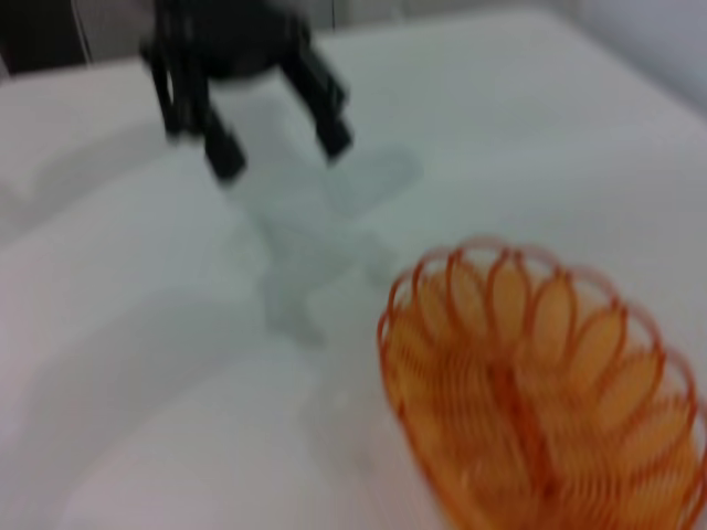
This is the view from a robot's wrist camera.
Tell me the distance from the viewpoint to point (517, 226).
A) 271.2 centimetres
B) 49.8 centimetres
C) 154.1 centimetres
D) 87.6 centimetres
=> B)
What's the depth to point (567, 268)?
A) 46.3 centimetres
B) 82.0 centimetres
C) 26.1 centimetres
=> A)
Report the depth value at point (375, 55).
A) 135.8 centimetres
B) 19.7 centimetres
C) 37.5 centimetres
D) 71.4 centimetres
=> D)
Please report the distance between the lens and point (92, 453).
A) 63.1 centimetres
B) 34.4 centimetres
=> B)
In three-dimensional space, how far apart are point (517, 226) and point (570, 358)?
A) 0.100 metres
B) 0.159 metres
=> B)
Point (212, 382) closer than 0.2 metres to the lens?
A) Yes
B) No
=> B)
